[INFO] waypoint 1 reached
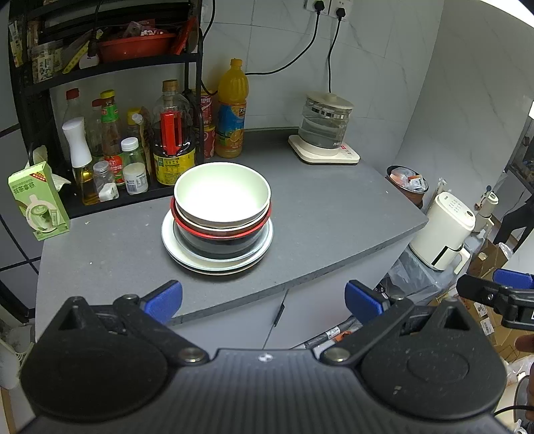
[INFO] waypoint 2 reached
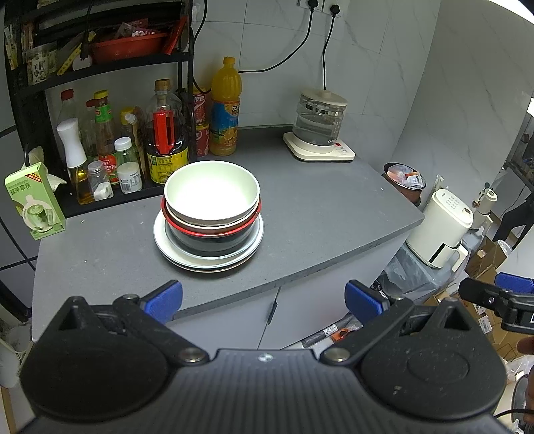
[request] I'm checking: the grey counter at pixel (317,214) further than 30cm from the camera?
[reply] yes
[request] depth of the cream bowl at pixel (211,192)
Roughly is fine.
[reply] Somewhere near 42cm.
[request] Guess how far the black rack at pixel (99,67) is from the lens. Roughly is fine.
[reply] Depth: 32cm.
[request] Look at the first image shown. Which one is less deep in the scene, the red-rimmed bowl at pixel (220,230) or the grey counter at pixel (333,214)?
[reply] The red-rimmed bowl.
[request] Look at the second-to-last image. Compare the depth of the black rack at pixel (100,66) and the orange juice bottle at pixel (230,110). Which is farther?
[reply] The orange juice bottle is deeper.
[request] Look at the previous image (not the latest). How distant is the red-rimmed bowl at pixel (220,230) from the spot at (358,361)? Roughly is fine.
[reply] Roughly 31cm in a straight line.
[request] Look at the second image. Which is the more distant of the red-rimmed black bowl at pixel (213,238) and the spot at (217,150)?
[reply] The more distant is the spot at (217,150).
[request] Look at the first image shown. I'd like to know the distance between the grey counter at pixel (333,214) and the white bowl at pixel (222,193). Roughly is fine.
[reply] Close to 29cm.
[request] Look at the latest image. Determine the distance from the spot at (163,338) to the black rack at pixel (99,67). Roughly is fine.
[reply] 49cm or so.
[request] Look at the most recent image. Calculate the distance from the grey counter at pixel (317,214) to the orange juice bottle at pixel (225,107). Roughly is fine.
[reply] Close to 36cm.
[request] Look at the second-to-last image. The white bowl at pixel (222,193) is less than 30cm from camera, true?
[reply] no
